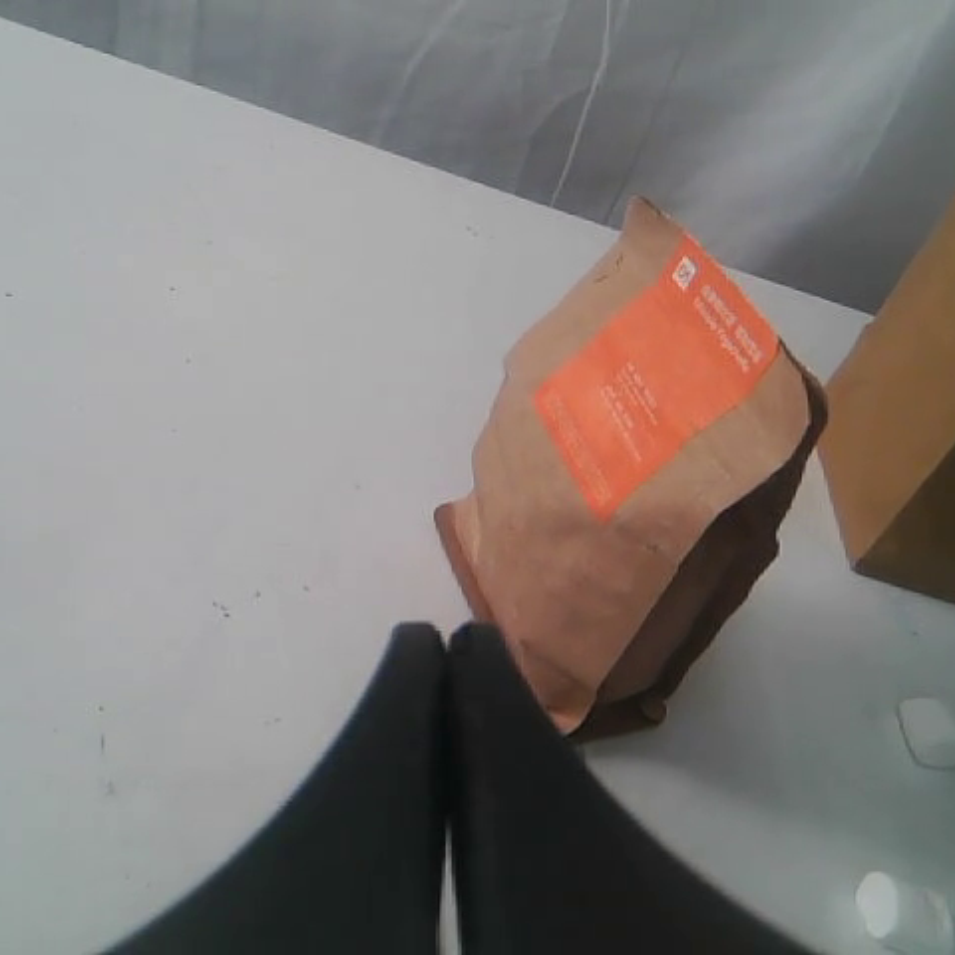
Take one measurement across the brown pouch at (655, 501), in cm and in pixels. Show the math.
True span ~ 12.2 cm
Edges: (500, 394), (758, 573)
Span in the image = sqrt((758 - 500)**2 + (573 - 394)**2) = 314 px
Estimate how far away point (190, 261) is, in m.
0.55
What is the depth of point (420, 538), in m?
0.44
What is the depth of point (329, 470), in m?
0.46
